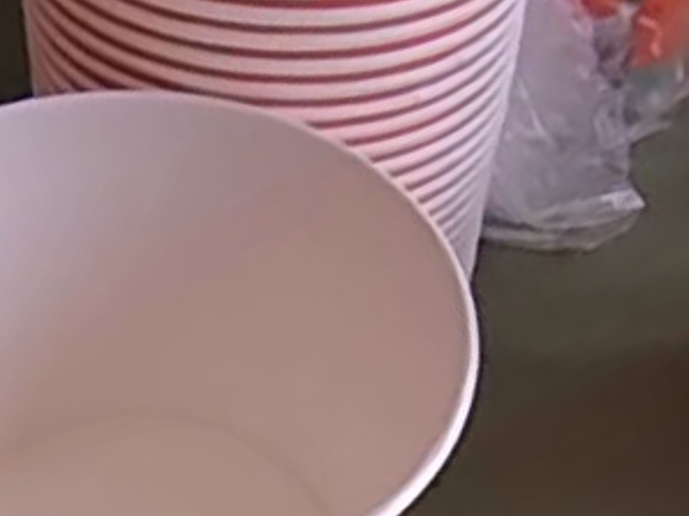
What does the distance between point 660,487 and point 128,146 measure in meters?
0.23

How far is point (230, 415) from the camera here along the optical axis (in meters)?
0.44

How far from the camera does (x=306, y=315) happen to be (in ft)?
1.40

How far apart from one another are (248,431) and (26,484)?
73 millimetres

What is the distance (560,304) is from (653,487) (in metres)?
0.09

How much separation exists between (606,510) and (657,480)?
0.085ft

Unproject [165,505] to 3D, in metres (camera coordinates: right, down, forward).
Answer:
(-0.059, 0.081, 0.440)

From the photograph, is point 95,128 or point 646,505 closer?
point 95,128

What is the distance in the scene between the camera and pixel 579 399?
0.51 metres

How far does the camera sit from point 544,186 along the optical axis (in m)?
0.54

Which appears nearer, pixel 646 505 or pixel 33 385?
pixel 33 385

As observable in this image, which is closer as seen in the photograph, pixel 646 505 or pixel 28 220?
pixel 28 220

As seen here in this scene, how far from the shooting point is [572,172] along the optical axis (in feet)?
1.86

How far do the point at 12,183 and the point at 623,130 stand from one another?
30.1 centimetres

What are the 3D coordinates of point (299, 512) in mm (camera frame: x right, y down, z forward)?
(-15, 85, 450)

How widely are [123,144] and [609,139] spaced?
0.27 m

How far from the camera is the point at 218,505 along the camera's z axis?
445 mm

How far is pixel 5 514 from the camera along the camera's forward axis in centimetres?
41.8

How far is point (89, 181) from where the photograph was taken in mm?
388

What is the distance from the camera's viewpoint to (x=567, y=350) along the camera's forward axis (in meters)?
0.53

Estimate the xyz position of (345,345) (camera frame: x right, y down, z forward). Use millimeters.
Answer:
(0, 28, 432)
